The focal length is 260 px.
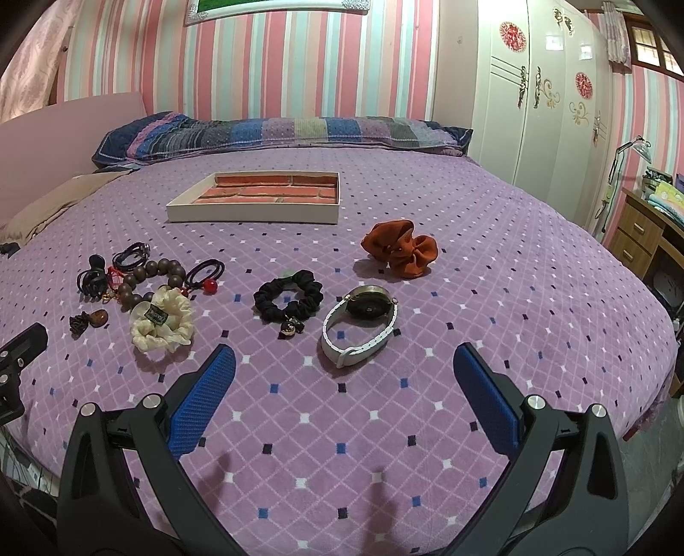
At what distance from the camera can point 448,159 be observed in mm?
1168

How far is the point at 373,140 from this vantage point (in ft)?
3.957

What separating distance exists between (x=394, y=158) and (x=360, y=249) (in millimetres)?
816

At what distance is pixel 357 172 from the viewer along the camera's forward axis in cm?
74.9

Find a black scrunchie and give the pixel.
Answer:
[289, 300]

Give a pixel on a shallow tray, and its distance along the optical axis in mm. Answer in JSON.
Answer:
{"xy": [252, 212], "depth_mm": 422}

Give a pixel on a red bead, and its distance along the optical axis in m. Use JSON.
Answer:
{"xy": [211, 288], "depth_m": 0.258}

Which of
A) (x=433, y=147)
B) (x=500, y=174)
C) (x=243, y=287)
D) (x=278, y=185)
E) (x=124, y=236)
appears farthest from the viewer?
(x=500, y=174)

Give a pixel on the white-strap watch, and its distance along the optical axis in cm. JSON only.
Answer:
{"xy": [361, 325], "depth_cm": 24.3}

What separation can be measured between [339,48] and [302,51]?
254 mm

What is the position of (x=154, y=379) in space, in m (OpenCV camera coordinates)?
(-0.163, 0.093, 0.175)

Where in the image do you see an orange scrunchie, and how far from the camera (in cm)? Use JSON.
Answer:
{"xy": [400, 248], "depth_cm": 28.9}

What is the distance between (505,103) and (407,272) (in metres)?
1.560

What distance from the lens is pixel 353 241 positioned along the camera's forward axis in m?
0.386

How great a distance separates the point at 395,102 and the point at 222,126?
1220 mm

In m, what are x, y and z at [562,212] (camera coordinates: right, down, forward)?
(1.764, -0.476, 1.521)

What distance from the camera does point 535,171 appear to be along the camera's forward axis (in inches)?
52.56

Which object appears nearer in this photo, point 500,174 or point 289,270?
point 289,270

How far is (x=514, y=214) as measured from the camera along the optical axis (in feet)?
1.830

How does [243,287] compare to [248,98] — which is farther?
[248,98]

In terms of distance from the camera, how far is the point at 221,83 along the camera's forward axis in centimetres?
139.8

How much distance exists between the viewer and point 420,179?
73.3 centimetres
